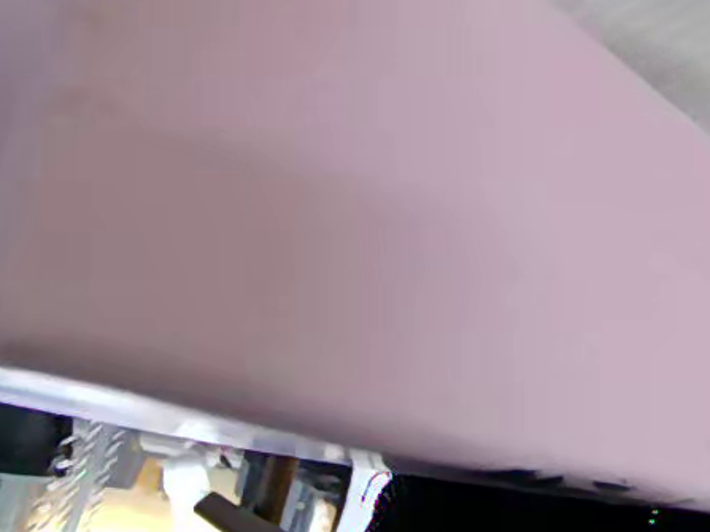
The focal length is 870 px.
Input: How far is it from the surface at (629, 177) over to the surface at (496, 272)?
Output: 2.1 cm
Input: The surface at (496, 272): less than 5 cm from camera? Return a boolean.
Output: false
Input: What's the z-distance of the surface at (617, 362) from the camera?
Output: 7.7 cm
Input: Is the surface at (629, 177) set back farther from the camera than the surface at (332, 18)? Return a boolean.
Output: true
